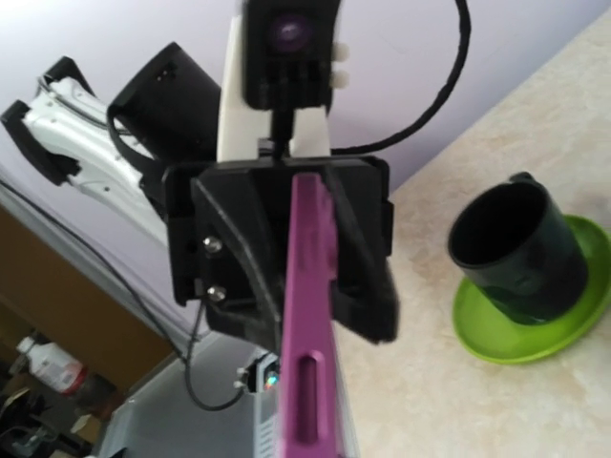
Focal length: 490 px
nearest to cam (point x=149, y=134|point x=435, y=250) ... point x=149, y=134
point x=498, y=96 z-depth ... 706 millimetres
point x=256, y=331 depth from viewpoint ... 159 millimetres
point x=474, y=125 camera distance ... 672 millimetres
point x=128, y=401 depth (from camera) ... 895 millimetres
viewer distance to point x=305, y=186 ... 134 millimetres
